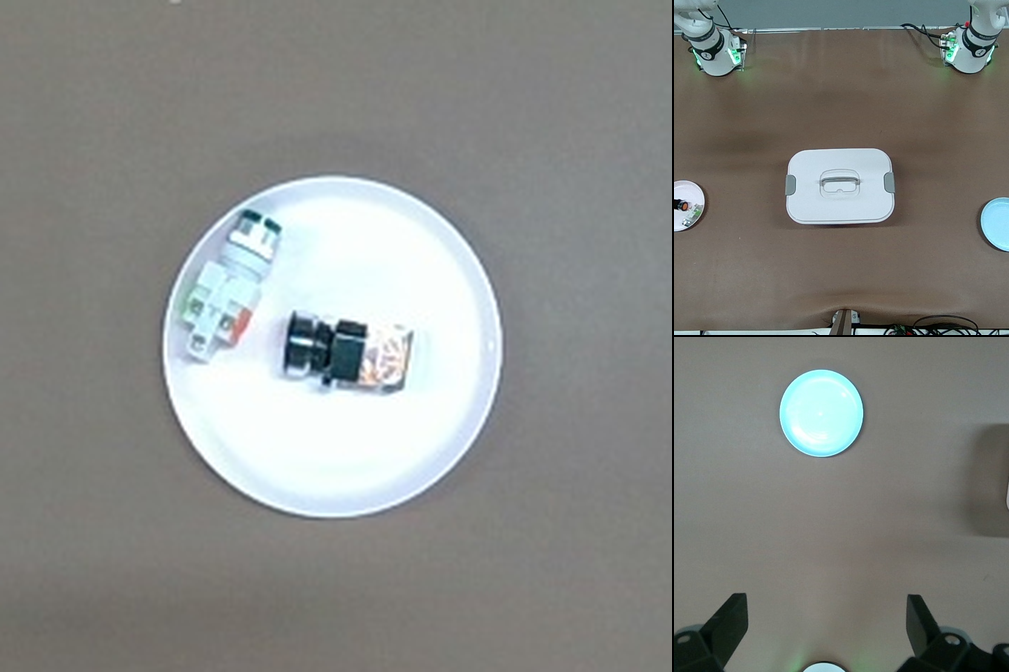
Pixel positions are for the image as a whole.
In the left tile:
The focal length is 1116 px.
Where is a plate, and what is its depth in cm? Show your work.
Position in the image: (348, 457)
Opposite edges: (331, 176), (331, 518)
Span in pixels = 518 − 176 = 342 px
Real span ≈ 18.7 cm
Distance from the camera = focal length × real span / span in pixels = 1116 × 18.7 / 342 = 61.0 cm
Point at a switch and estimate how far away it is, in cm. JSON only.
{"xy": [351, 355], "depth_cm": 59.6}
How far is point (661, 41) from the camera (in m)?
0.604
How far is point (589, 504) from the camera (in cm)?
62.5
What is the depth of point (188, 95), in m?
0.615
